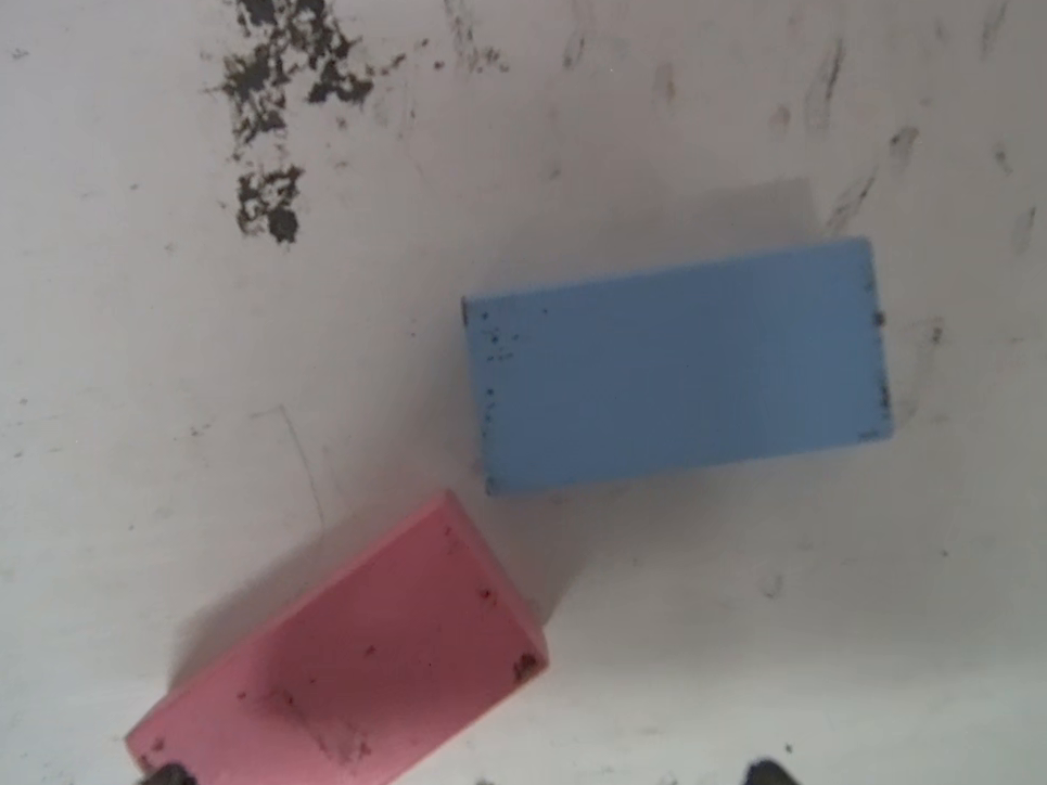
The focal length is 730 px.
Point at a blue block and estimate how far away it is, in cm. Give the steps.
Pixel: (703, 363)
Edge pixels: (476, 397), (880, 337)
Span in pixels = sqrt((880 - 476)^2 + (397 - 337)^2) = 408 px
Actual span: about 5.9 cm
Depth = focal length * actual span / span in pixels = 730 * 5.9 / 408 = 10.6 cm
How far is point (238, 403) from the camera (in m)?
0.124
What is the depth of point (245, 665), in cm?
11.0
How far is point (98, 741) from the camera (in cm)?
12.6
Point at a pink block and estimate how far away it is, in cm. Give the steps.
Pixel: (384, 661)
Edge pixels: (278, 614), (397, 776)
Span in pixels = sqrt((397 - 278)^2 + (776 - 614)^2) = 201 px
Actual span: about 2.9 cm
Depth = focal length * actual span / span in pixels = 730 * 2.9 / 201 = 10.5 cm
